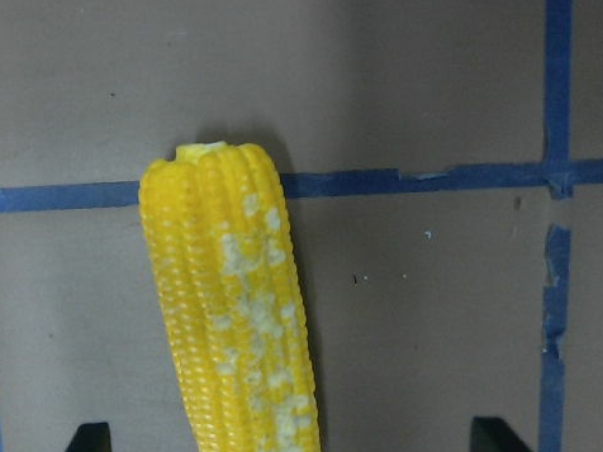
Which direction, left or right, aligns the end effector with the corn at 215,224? For the corn, it's left.
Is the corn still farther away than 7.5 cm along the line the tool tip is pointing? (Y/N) N.
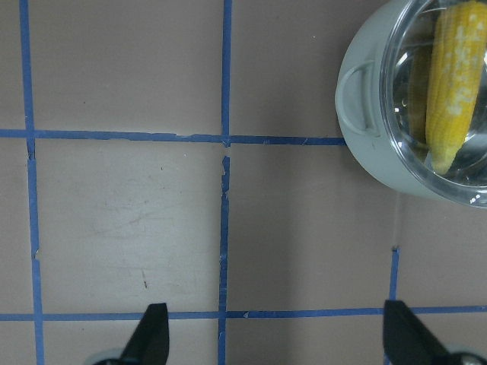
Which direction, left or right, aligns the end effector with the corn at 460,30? For the corn at 460,30, it's right.
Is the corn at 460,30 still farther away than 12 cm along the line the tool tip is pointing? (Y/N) Y.
